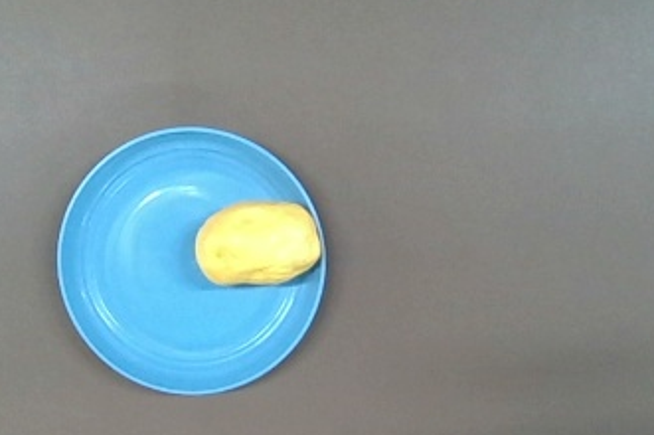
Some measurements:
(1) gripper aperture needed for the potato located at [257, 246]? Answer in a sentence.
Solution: My estimate is 2.4 inches.
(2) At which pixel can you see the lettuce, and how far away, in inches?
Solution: I can't tell, because I don't see any lettuce.
